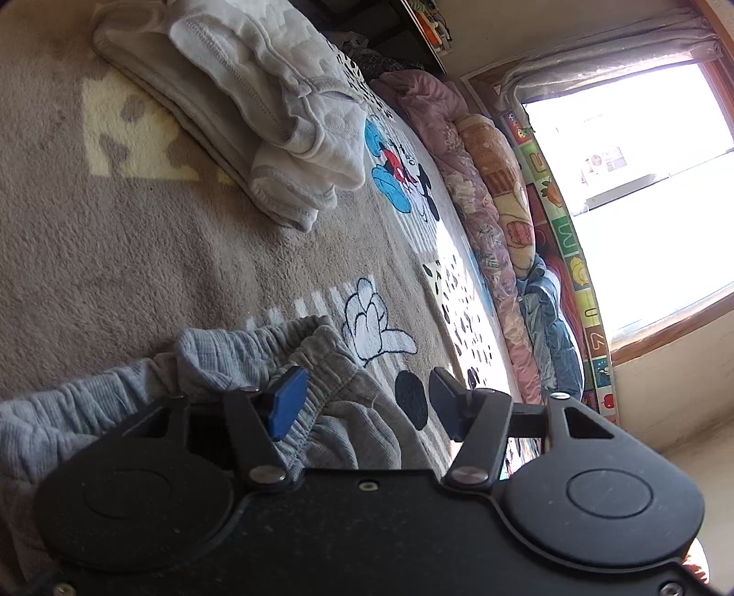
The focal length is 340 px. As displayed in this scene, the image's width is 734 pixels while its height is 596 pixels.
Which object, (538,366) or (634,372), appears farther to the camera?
(634,372)

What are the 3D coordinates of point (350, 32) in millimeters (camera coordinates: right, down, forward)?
(-78, -1141, 1166)

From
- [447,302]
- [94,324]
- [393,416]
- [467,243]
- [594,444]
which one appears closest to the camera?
[594,444]

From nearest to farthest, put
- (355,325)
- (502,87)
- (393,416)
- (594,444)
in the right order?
(594,444)
(393,416)
(355,325)
(502,87)

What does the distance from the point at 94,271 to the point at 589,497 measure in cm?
15.9

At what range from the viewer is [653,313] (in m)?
1.290

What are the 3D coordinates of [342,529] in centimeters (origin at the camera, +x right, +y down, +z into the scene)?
(-0.4, 3.9, 4.7)

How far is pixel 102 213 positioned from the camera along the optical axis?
0.340 ft

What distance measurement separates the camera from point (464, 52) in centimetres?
128.6

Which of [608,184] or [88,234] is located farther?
[608,184]

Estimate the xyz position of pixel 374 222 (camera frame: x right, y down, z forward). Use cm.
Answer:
(0.6, -7.9, 36.8)

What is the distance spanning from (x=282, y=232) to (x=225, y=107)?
8.9cm

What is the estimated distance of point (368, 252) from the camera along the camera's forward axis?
0.323 meters

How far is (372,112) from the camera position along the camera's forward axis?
569mm

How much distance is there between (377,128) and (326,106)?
37.6 cm

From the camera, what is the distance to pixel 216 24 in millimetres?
127

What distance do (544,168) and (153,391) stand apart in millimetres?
1520

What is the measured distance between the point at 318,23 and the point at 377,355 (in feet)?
5.633

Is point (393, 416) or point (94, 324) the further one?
point (393, 416)

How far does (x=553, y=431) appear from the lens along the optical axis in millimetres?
72

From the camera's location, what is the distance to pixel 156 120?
0.457 feet

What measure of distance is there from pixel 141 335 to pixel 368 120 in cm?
51.1

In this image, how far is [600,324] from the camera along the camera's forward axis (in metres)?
1.288
